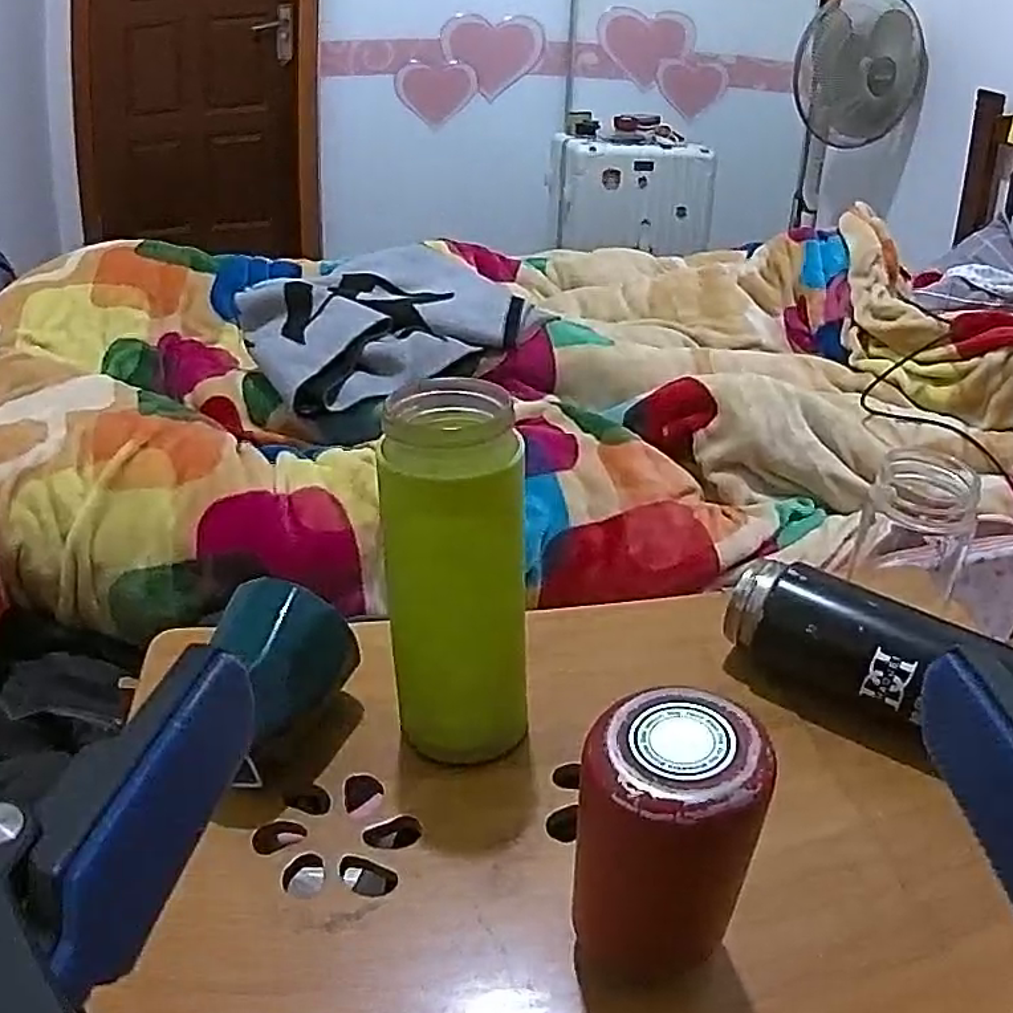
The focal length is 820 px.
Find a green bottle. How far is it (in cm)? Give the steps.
Pixel: (454, 573)
Opposite edges: (384, 576), (525, 568)
Size in the image = sqrt((525 - 384)^2 + (576 - 568)^2) = 141 px
Real size: about 6.1 cm
Distance = focal length * real size / size in the image = 820 * 6.1 / 141 = 35.5 cm
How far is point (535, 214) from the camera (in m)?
2.331
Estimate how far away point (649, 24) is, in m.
2.162
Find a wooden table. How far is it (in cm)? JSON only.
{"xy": [855, 1011], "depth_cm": 25.4}
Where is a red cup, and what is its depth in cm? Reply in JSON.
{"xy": [672, 847], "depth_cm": 21.8}
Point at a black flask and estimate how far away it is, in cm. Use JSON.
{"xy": [895, 659], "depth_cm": 38.8}
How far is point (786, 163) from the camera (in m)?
2.430
